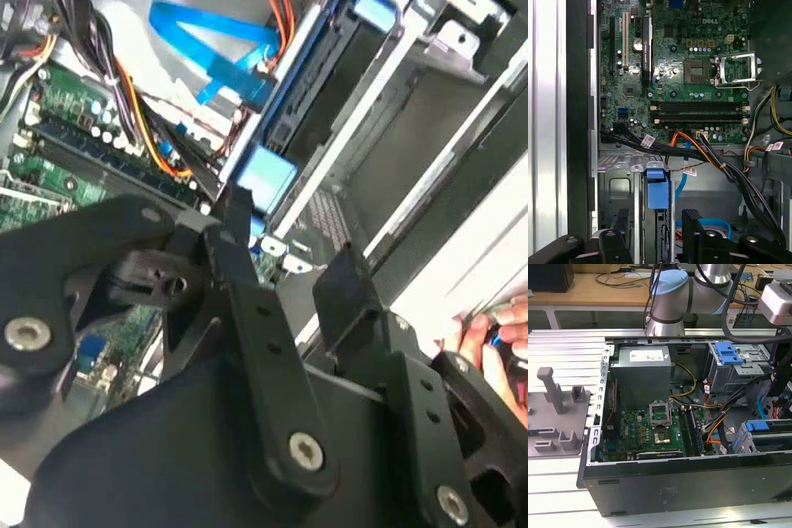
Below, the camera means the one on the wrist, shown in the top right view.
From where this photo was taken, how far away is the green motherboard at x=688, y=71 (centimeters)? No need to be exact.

In camera coordinates, the green motherboard at x=688, y=71 has a depth of 37 centimeters.

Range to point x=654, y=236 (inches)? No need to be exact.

The distance between the lens and point x=654, y=236 is 9 inches.

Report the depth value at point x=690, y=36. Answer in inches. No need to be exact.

The z-distance from the camera to point x=690, y=36 is 15 inches.

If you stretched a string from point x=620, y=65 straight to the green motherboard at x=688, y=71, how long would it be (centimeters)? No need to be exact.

The segment joining point x=620, y=65 and the green motherboard at x=688, y=71 has a length of 11 centimeters.

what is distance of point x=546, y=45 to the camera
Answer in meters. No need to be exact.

From the lens, point x=546, y=45 is about 0.36 meters away.

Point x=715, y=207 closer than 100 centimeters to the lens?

Yes

